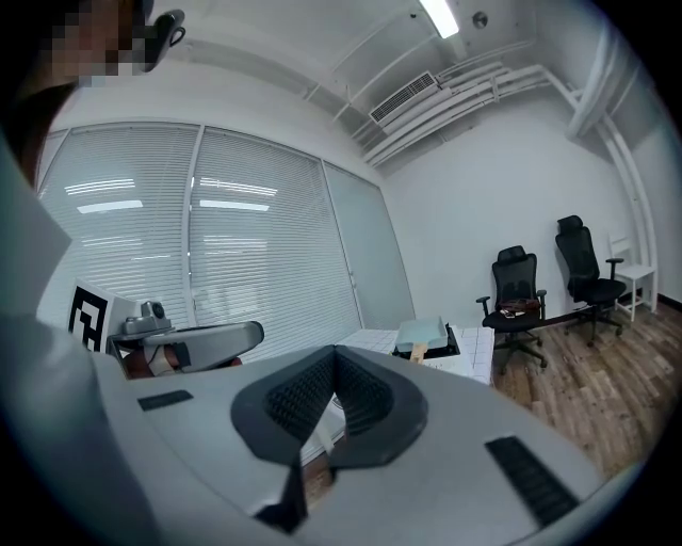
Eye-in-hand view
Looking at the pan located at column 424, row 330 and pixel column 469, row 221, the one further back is pixel column 469, row 221.
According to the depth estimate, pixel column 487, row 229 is 148cm from the camera.
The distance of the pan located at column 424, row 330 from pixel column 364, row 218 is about 141cm.
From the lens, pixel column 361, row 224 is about 163cm away.
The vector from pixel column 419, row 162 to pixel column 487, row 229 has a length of 131cm.
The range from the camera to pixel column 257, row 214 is 92cm.
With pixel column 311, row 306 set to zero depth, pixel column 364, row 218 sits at 69cm.
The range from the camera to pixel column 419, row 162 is 194cm.
